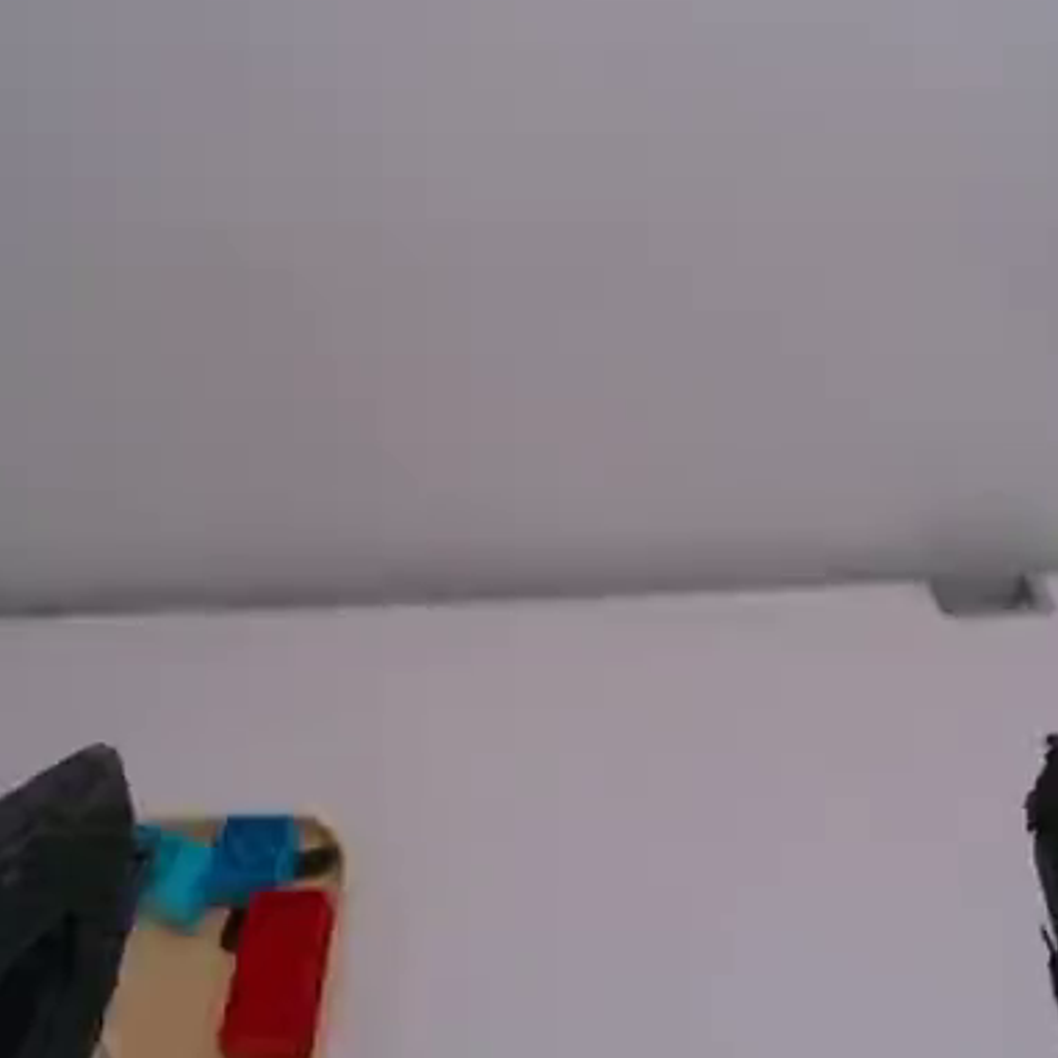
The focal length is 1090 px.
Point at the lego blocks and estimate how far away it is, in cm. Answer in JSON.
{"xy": [278, 976], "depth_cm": 43.5}
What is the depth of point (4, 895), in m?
0.071
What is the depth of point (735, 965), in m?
0.456
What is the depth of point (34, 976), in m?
0.080
